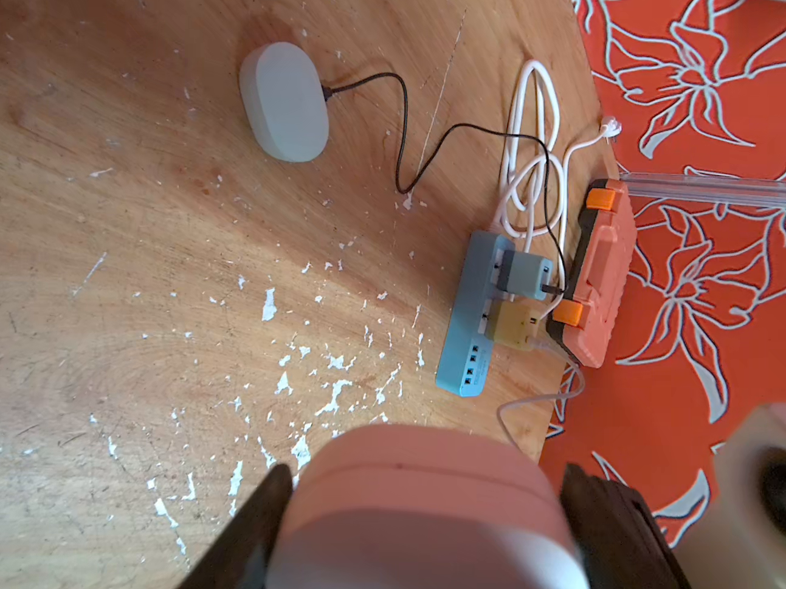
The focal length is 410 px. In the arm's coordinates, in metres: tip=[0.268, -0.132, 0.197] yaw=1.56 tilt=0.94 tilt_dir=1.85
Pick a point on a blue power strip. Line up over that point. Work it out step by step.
Blue power strip: pixel (464, 361)
Where the gripper would land: (135, 308)
Offset right in the picture ≈ 0.254 m
Offset up in the picture ≈ -0.120 m
Picture right, in the arm's axes = (cos(yaw), sin(yaw)) = (cos(1.56), sin(1.56)) = (0.011, 1.000)
Picture up, in the arm's axes = (-sin(yaw), cos(yaw)) = (-1.000, 0.011)
Move = offset right · picture right + offset up · picture up = 0.254 · (0.011, 1.000) + (-0.120) · (-1.000, 0.011) = (0.123, 0.253) m
New position = tip + move = (0.268, -0.132) + (0.123, 0.253) = (0.391, 0.121) m
Distance to move = √(0.123² + 0.253²) = 0.281 m
Lined up already (within 0.02 m)? 0.281 ≥ 0.02, so no
